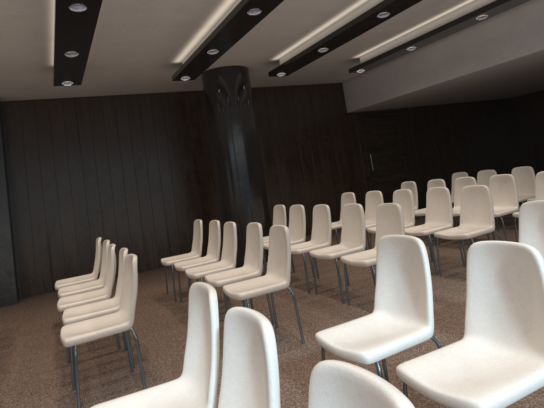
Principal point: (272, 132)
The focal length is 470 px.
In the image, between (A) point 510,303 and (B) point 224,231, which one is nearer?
(A) point 510,303

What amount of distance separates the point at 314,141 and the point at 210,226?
4701 mm

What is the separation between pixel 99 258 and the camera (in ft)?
17.6

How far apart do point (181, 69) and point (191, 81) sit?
1733mm

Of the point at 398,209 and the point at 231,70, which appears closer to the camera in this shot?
the point at 398,209

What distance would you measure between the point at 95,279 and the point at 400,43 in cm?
541

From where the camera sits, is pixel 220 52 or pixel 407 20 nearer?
pixel 220 52

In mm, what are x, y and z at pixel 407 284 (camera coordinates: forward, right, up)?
(2504, 730, -820)

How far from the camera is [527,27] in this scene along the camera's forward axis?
21.2ft

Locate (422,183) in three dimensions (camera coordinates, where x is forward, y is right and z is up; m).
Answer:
(11.08, 3.58, -1.22)

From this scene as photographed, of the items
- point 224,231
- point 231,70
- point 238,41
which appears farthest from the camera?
point 231,70

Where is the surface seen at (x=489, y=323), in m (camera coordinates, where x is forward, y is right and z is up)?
(2.04, 0.95, -0.84)

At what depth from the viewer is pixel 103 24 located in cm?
490

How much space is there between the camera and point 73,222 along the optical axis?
25.4ft

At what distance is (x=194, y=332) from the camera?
212cm

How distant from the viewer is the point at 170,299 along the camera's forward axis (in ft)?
18.8

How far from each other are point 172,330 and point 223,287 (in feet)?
3.38

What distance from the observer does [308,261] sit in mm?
6837

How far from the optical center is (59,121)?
311 inches

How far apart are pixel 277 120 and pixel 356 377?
8.74 meters

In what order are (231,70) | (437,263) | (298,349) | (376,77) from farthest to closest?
(376,77) > (231,70) > (437,263) > (298,349)

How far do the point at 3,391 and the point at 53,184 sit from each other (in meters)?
4.58

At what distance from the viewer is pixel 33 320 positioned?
18.8ft
